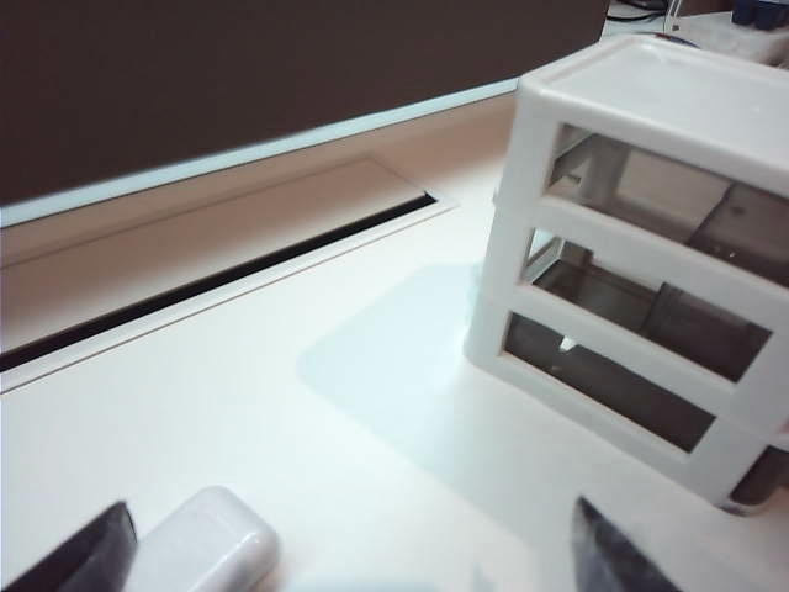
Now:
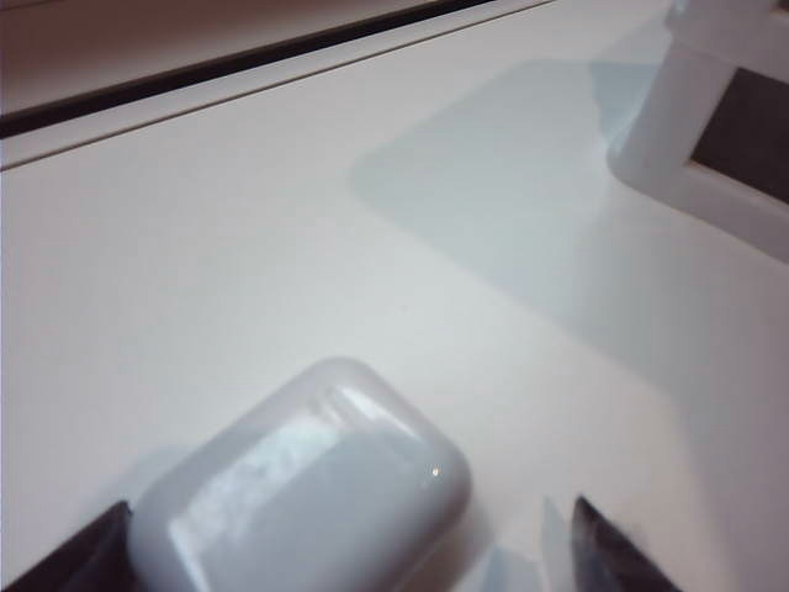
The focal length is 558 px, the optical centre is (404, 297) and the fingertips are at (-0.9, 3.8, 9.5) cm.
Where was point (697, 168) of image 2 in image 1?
[507, 357]
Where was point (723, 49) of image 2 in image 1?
[500, 300]
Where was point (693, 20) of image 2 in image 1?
[485, 284]
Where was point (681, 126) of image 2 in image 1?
[491, 335]
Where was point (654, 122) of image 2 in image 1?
[478, 330]
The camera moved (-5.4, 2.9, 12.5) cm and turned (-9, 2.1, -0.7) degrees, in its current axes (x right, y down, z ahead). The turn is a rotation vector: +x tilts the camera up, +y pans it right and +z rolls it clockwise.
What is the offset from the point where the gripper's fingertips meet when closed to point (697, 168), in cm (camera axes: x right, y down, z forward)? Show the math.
Match in image 1: (507, 357)
Lens distortion: small
Corrected for the turn = (507, 357) rotated by (9, -2.1, 0.7) degrees = (485, 270)
Disparity in x = 485 - 697 = -212 px
Pixels from centre = 485 - 404 = 81 px
Depth = (focal length × move right - pixels from centre × move ahead) / disparity = (558 × (-5.4) - 81 × 12.5) / (-212) = (-3013.2 - 1012.5) / (-212) = -4025.7 / (-212) = 19.0 cm
Right of the camera = (x - centre x) × depth / focal length = (697 - 404) × 19.0 / 558 = 10.0 cm
Down from the camera = (y - centre y) × depth / focal length = (168 - 297) × 19.0 / 558 = -4.4 cm
From the fingertips = (right, down, depth) - fingertips = (10.0, -4.4, 19.0) - (-0.9, 3.8, 9.5) = (10.9, -8.2, 9.5) cm
Is that point where the fingertips would close? no
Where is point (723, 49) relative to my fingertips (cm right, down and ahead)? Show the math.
Match in image 1: (500, 300)
Lens distortion: small
Corrected for the turn = (500, 300) rotated by (9, -2.1, 0.7) degrees = (480, 213)
Disparity in x = 480 - 723 = -243 px
Pixels from centre = 480 - 404 = 76 px
Depth = (focal length × move right - pixels from centre × move ahead) / disparity = (558 × (-5.4) - 76 × 12.5) / (-243) = (-3013.2 - 950) / (-243) = -3963.2 / (-243) = 16.3 cm
Right of the camera = (x - centre x) × depth / focal length = (723 - 404) × 16.3 / 558 = 9.3 cm
Down from the camera = (y - centre y) × depth / focal length = (49 - 297) × 16.3 / 558 = -7.2 cm
From the fingertips = (right, down, depth) - fingertips = (9.3, -7.2, 16.3) - (-0.9, 3.8, 9.5) = (10.2, -11.0, 6.8) cm
Is that point where the fingertips would close? no
